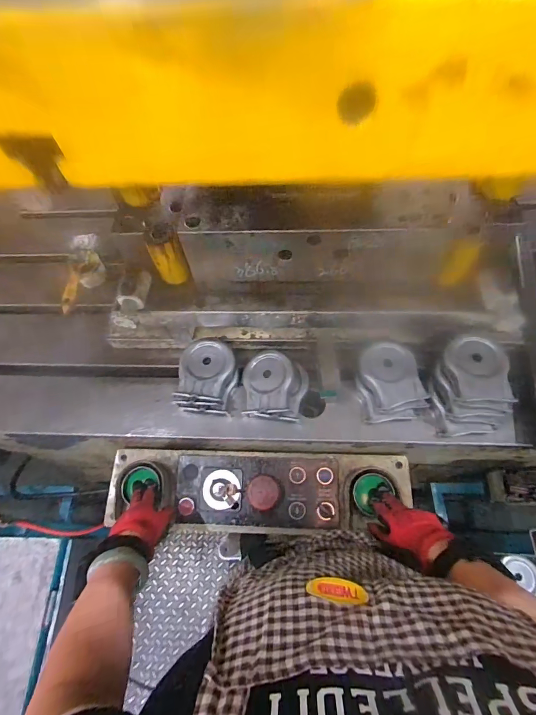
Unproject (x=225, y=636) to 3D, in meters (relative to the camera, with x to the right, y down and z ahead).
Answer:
(-0.030, 0.200, 0.260)

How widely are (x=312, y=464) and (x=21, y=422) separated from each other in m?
0.531

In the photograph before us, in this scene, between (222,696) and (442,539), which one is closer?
(222,696)

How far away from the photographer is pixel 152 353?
2.423 ft

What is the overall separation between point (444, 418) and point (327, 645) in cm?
46.4

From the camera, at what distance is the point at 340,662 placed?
22.8 centimetres

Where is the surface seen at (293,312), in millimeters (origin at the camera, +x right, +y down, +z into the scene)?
(43, -77, 615)

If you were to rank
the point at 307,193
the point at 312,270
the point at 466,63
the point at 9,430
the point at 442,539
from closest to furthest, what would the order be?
the point at 466,63 < the point at 442,539 < the point at 307,193 < the point at 312,270 < the point at 9,430

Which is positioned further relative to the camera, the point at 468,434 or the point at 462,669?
the point at 468,434

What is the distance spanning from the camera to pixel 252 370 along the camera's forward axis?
0.666 meters

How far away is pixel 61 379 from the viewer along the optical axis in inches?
27.19

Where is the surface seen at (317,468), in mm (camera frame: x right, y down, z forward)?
(90, 203, 665)

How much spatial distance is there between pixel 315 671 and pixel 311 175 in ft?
1.059

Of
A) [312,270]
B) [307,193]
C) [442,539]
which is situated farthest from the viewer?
[312,270]

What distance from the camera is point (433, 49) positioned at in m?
0.190

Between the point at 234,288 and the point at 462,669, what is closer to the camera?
the point at 462,669

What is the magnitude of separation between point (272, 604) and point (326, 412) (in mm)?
404

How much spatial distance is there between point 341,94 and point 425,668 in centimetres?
34.9

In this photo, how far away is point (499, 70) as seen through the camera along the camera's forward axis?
0.197 meters

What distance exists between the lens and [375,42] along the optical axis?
0.624 ft

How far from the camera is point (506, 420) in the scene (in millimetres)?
578

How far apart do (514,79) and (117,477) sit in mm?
732

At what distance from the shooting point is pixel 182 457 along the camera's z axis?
69.7cm
